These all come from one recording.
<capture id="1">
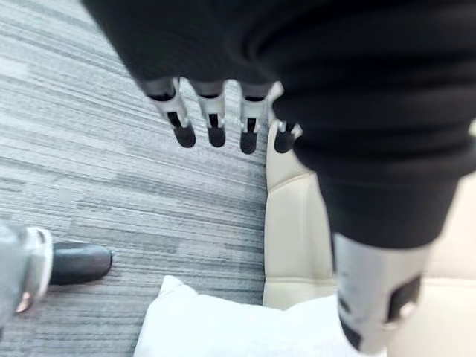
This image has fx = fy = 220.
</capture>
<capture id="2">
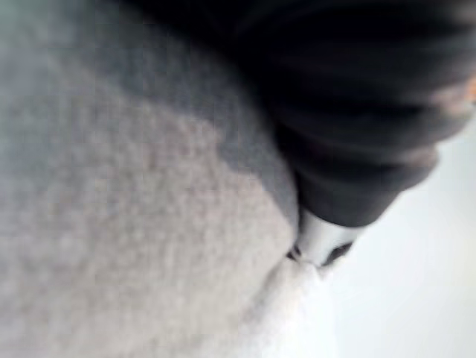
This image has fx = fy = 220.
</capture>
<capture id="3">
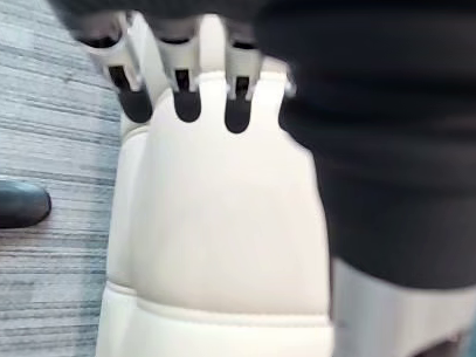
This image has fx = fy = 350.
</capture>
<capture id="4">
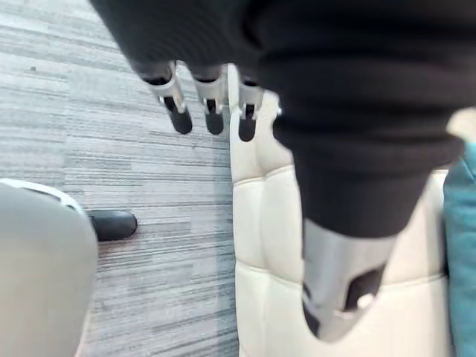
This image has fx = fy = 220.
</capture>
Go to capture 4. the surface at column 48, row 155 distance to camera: 504mm
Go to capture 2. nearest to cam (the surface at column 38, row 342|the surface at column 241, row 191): The surface at column 38, row 342
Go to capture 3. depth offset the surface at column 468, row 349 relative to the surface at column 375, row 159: 204mm
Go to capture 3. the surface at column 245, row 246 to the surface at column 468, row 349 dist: 180mm
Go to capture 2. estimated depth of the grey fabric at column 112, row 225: 49mm
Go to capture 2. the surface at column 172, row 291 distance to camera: 57mm
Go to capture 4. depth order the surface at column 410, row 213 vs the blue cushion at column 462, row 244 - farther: The blue cushion at column 462, row 244
